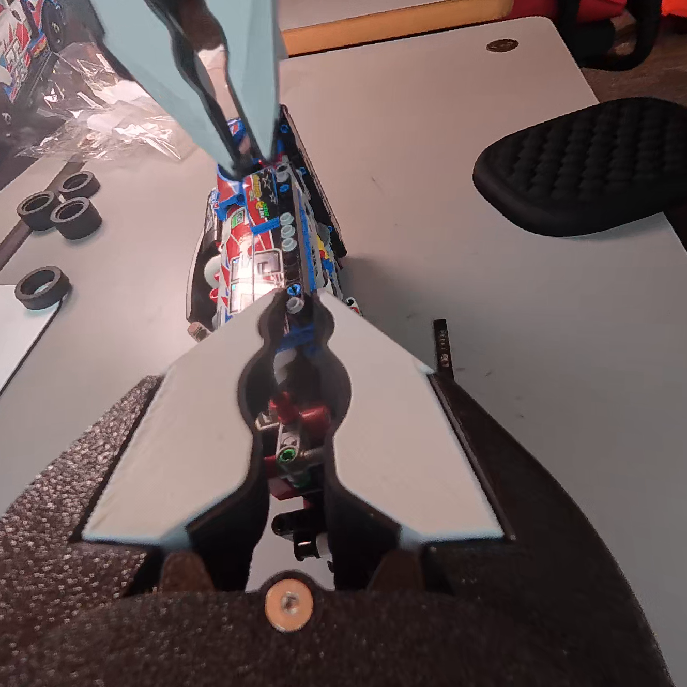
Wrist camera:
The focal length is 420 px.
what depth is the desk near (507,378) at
It's about 258 mm away.
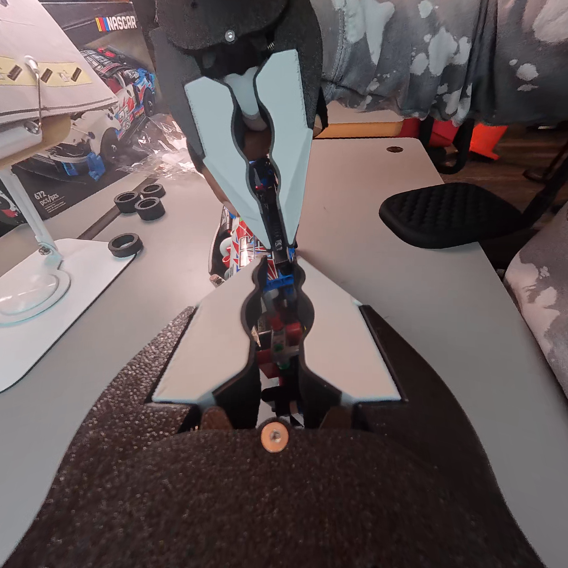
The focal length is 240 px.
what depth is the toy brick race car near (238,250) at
It's about 179 mm away.
